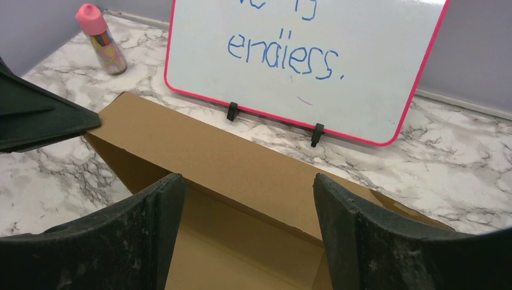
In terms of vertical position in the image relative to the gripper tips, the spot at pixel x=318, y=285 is further down.
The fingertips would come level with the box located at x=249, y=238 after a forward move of 0.055 m.
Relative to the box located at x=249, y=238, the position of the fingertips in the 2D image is higher.
